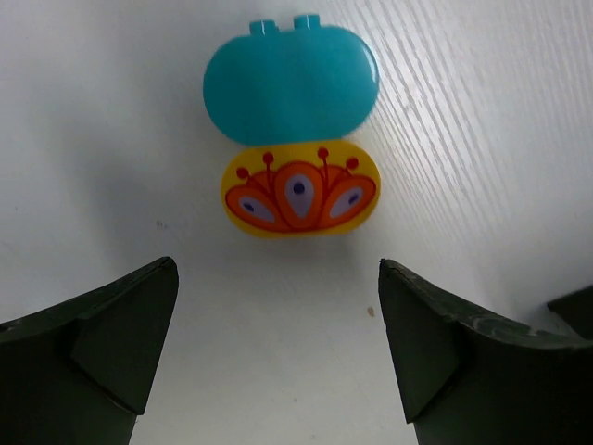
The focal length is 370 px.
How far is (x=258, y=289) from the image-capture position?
7.84 inches

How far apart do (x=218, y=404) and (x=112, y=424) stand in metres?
0.151

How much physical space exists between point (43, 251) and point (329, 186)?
162 millimetres

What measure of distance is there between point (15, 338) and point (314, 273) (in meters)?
0.142

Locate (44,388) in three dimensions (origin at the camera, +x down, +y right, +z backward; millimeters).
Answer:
(32, -48, -70)

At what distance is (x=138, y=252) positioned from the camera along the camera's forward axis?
0.639 ft

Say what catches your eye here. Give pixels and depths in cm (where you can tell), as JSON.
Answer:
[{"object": "yellow-orange oval lego", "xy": [299, 193], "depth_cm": 15.2}, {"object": "teal oval lego", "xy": [290, 88]}]

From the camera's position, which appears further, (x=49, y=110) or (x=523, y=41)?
(x=49, y=110)

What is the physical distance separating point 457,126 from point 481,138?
1.3 cm

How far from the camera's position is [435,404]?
0.090 meters

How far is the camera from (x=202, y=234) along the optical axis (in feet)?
0.618

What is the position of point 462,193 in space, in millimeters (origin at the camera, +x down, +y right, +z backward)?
(-16, 82, -172)

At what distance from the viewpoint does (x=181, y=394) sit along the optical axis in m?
0.232

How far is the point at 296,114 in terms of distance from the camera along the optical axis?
14.2 centimetres

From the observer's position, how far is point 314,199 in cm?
15.3

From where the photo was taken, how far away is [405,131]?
0.163 m

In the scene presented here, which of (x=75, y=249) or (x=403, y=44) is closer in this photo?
(x=403, y=44)

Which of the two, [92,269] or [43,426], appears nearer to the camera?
[43,426]
